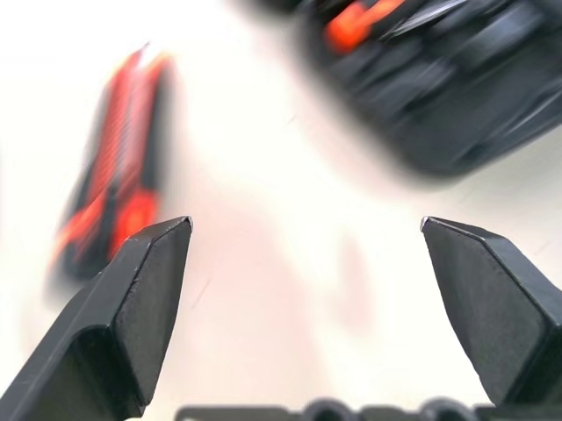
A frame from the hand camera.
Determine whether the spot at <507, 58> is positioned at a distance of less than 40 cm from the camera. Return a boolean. true
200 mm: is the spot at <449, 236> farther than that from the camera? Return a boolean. false
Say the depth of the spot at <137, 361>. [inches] 2.6
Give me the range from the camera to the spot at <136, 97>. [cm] 18.9
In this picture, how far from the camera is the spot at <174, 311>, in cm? 8.8
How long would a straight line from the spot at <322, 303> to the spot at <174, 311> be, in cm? 9.1
